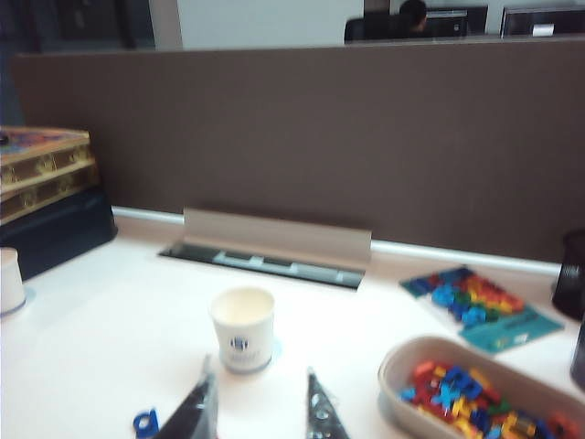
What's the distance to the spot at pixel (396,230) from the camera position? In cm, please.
69.3 centimetres
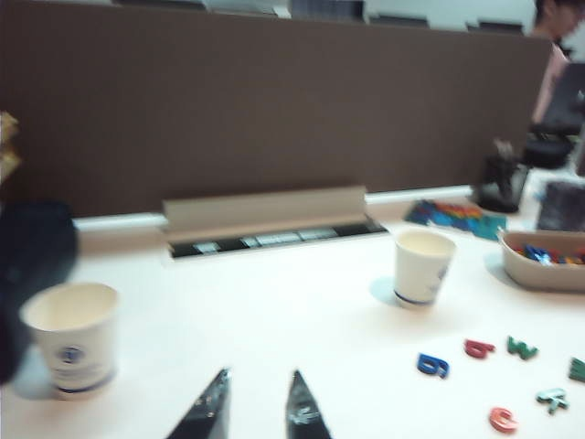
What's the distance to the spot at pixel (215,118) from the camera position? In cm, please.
66.3 centimetres
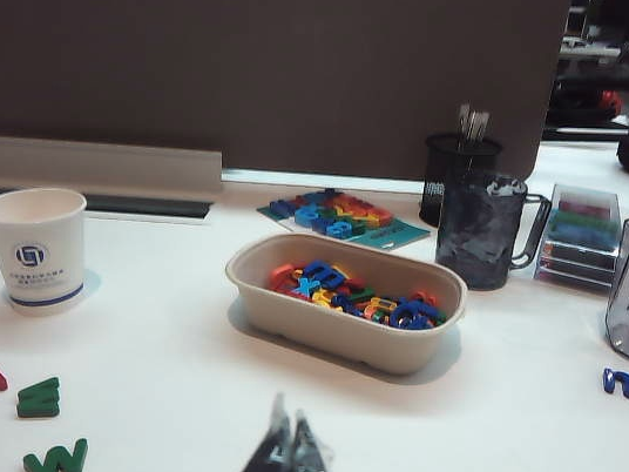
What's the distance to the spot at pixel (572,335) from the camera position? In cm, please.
44.2 centimetres
